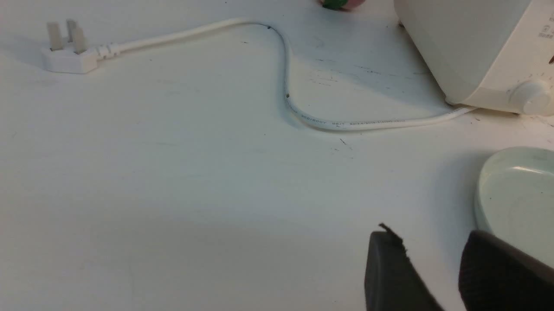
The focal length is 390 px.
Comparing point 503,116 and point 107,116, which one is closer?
point 107,116

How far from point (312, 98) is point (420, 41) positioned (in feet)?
0.547

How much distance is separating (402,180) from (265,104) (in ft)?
0.404

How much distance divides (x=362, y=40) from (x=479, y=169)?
0.201 meters

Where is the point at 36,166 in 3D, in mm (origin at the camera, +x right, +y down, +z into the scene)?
(-141, 4, 228)

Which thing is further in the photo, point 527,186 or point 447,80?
point 447,80

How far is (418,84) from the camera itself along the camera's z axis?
1.320 feet

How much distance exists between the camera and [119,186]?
0.759 feet

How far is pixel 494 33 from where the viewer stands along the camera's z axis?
0.324 metres

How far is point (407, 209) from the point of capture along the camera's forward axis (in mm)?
272

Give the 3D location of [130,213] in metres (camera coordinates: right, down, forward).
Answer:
(-0.083, 0.030, 0.220)

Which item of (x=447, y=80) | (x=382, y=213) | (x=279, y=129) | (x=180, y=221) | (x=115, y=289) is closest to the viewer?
(x=115, y=289)

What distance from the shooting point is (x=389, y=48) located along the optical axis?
447mm

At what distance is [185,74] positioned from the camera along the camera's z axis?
0.324 meters

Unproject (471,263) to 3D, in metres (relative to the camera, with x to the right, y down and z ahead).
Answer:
(0.052, 0.028, 0.107)

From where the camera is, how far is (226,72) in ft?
1.110

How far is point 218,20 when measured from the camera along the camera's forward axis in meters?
0.400

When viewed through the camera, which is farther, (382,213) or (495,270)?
(382,213)

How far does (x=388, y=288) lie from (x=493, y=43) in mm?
311

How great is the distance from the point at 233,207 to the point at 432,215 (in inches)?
5.48

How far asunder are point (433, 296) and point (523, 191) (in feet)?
0.478

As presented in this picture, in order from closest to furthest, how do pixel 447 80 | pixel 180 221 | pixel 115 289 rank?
pixel 115 289 → pixel 180 221 → pixel 447 80

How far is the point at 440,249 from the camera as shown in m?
0.253
